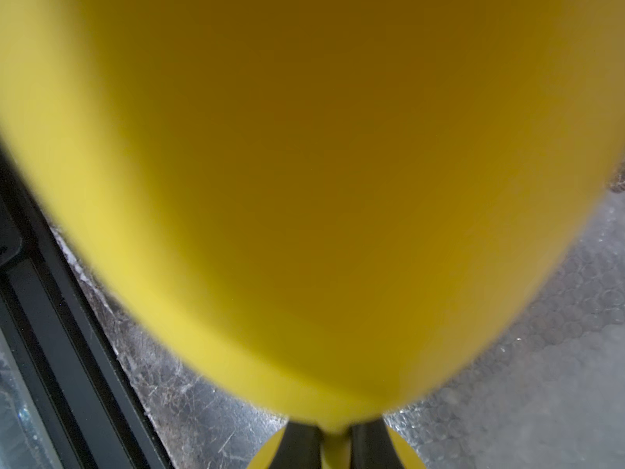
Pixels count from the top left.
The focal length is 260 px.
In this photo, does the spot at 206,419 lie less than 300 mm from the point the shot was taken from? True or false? true
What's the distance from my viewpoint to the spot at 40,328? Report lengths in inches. It's 9.0 in away.
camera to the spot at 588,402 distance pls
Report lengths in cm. I'd say 18.1 cm.
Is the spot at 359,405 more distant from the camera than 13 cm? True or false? false
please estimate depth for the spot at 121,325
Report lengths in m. Estimated at 0.226 m.
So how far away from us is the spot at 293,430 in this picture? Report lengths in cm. I'd say 6.8 cm.
